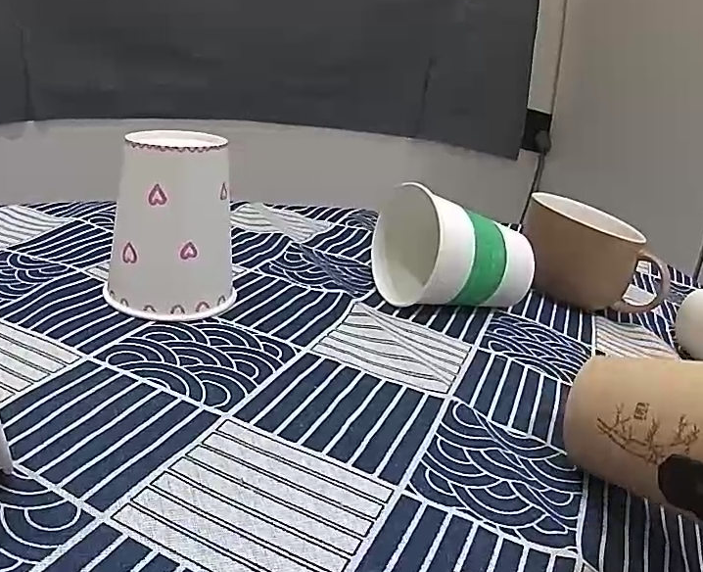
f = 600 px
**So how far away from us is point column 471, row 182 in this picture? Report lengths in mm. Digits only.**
1217

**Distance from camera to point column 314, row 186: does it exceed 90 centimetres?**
yes

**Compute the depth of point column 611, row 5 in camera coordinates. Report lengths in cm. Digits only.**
103.2

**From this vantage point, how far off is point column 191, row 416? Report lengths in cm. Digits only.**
22.9

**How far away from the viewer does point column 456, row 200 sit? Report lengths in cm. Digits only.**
121.7

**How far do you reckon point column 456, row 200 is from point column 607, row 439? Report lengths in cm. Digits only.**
102.9

